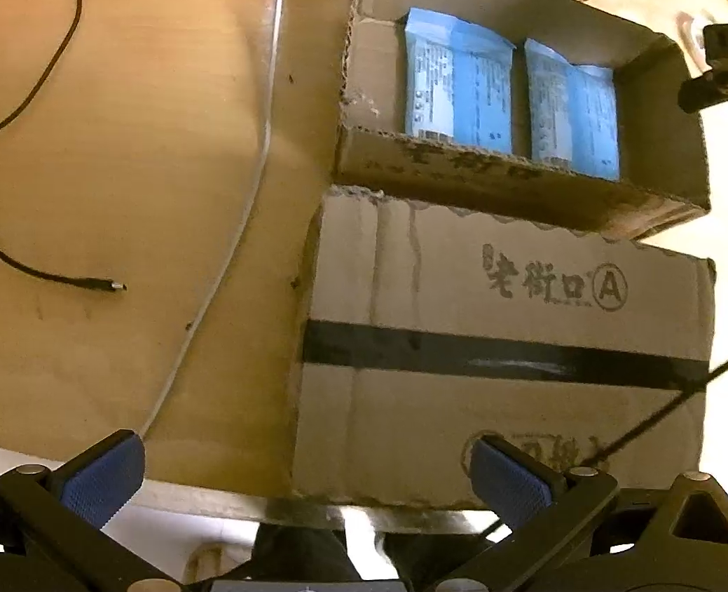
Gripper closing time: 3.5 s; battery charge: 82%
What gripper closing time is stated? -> 3.5 s
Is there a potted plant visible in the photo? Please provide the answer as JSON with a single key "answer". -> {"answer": "no"}
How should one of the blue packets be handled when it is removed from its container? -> It should be gripped gently and lifted straight upward so that the packaging is not crushed or torn.
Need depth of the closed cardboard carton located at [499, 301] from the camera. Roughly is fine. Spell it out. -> twenty-two centimetres
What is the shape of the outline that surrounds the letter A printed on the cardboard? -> The outline surrounding the letter A is a circle.
